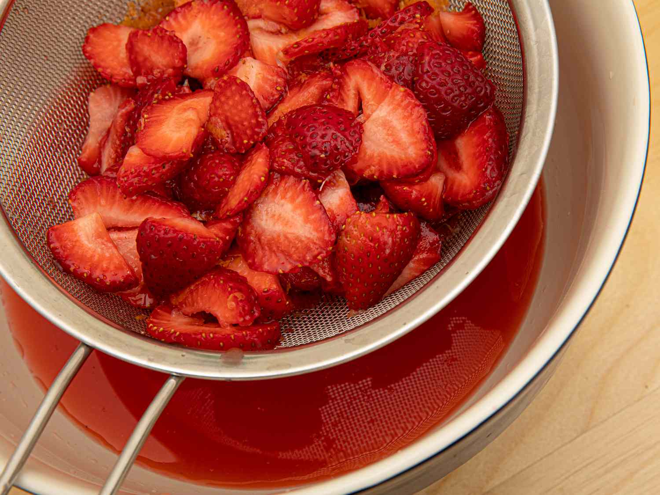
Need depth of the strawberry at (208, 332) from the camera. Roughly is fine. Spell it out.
Twenty-six centimetres
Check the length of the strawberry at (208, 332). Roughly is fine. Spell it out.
Four centimetres
